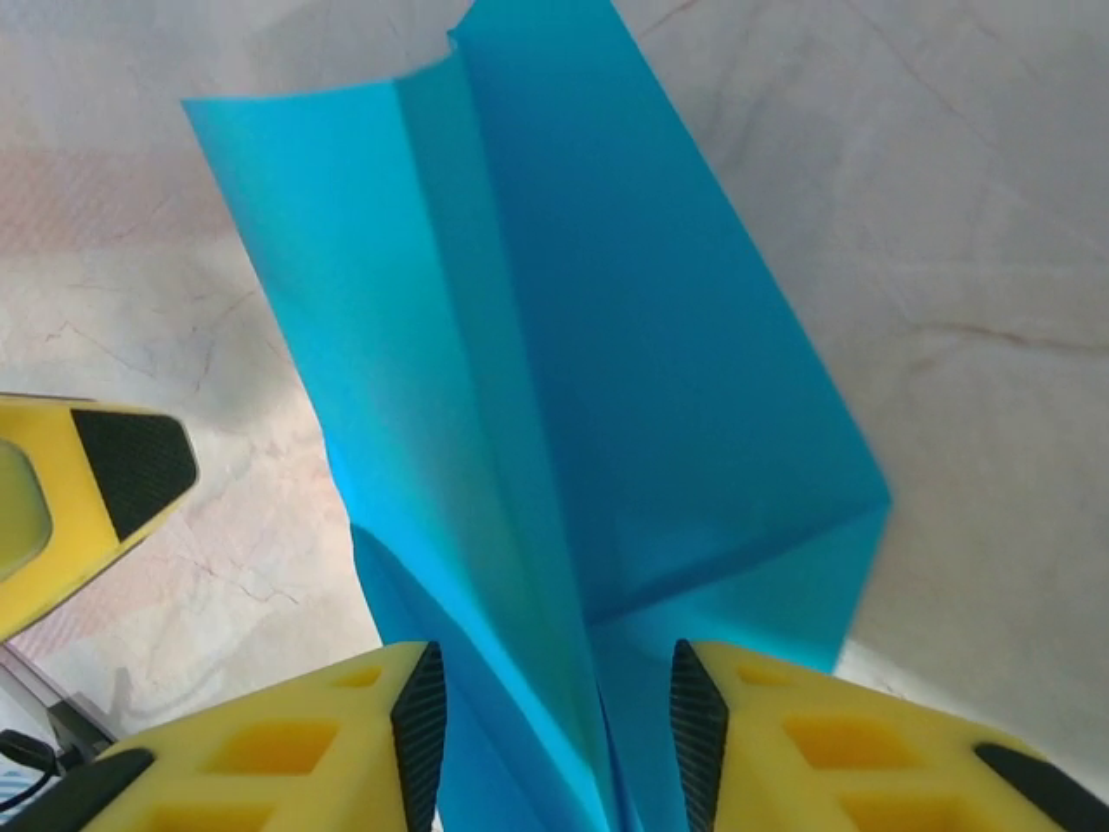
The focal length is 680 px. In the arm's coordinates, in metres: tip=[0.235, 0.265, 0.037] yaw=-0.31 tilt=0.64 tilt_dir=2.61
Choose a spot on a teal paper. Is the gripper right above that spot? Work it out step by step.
Teal paper: at (598, 455)
Spot straight below the gripper: (642, 594)
Gap right in the picture: about -0.009 m
Gap up in the picture: about 0.022 m
Picture right, in the arm's axes = (cos(yaw), sin(yaw)) = (cos(-0.31), sin(-0.31)) = (0.952, -0.305)
Picture up, in the arm's axes = (-sin(yaw), cos(yaw)) = (0.305, 0.952)
Move = gap right * picture right + gap up * picture up = -0.009 * (0.952, -0.305) + 0.022 * (0.305, 0.952) = (-0.002, 0.024) m
Goal = tip + move = (0.235, 0.265) + (-0.002, 0.024) = (0.233, 0.289) m
Length of the move = sqrt((-0.002)^2 + 0.024^2) = 0.024 m
Lined up (within 0.02 m)? 0.024 >= 0.02, so no
